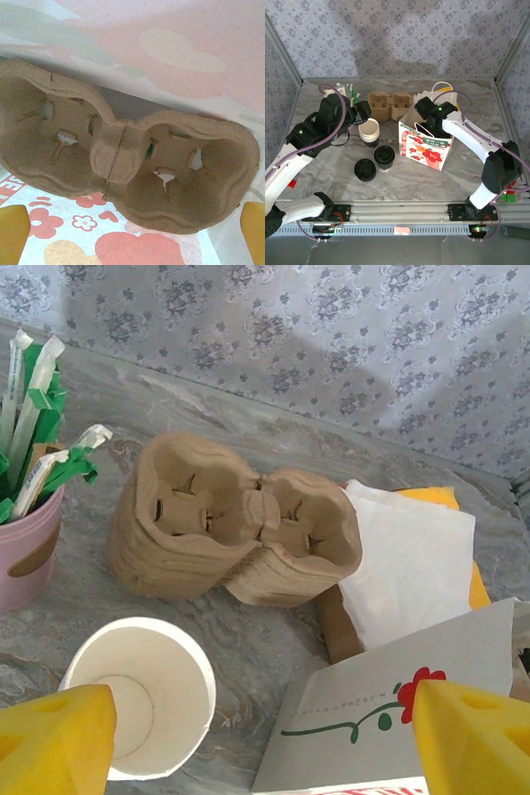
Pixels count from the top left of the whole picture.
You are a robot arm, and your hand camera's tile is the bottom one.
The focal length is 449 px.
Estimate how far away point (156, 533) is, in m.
0.32
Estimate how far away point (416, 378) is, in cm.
65.2
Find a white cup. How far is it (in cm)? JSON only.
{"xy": [139, 696], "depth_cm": 35.2}
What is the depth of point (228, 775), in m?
0.40
